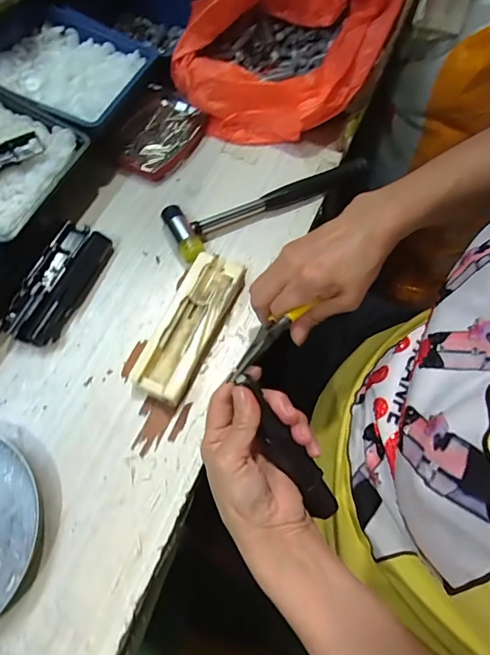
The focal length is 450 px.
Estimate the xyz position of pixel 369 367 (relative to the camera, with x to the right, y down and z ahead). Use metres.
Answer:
(0.114, 0.036, 0.425)

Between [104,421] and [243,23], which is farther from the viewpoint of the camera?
[243,23]

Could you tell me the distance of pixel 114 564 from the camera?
1.070ft

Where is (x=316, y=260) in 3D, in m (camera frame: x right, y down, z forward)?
(0.052, -0.049, 0.328)

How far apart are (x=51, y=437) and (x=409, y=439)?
26.6 cm

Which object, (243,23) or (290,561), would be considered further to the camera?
(243,23)

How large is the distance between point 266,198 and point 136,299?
171mm

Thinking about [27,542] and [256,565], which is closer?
[256,565]

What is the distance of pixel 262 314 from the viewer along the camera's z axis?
357 mm

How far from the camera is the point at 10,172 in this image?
39.9cm

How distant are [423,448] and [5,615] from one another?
0.962 feet

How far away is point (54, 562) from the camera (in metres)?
0.324

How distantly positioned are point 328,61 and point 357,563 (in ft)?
1.628

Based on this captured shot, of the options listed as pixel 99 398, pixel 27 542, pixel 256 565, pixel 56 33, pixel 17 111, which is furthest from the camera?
pixel 56 33

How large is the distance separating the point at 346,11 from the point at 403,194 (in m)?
0.326

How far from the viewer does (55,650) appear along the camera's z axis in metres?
0.303

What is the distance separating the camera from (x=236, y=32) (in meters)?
0.511

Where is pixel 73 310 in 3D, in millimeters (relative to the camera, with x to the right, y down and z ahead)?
(-155, -16, 400)

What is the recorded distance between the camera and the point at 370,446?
1.148ft

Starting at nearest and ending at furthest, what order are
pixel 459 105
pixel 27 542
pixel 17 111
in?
1. pixel 27 542
2. pixel 17 111
3. pixel 459 105

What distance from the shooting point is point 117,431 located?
36.3 cm

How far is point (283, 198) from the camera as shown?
469 mm

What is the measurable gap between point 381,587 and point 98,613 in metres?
0.206
